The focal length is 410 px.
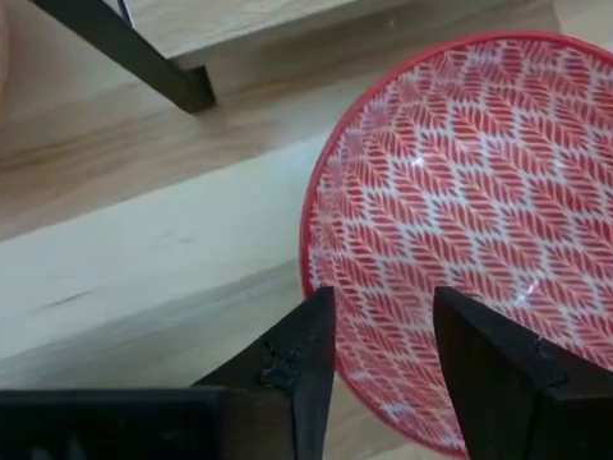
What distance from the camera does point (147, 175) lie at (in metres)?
0.176

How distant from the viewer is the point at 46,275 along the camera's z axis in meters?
0.180

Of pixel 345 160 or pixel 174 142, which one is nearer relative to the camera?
pixel 345 160

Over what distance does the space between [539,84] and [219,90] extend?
120 millimetres

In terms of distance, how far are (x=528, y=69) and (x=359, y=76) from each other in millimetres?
68

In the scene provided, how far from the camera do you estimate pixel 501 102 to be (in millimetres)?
128

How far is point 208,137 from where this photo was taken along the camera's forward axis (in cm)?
17.4

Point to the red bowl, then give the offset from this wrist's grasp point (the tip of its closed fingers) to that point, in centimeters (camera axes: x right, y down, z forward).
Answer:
(534, 203), offset (5.6, -2.9, 2.5)

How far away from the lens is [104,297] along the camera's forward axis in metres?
0.179

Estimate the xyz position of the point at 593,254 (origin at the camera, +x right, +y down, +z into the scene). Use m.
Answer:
(0.096, 0.008, 0.129)

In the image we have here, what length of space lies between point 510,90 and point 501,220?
0.042 metres

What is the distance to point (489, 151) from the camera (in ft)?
0.437

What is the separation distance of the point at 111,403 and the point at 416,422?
10.8cm

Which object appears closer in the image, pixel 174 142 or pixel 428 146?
pixel 428 146

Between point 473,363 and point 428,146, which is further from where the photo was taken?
point 428,146

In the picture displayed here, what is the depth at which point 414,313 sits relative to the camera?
13.5cm

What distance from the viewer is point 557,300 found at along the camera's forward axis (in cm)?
13.2

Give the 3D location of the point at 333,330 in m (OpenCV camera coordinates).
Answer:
(0.006, 0.023, 0.093)
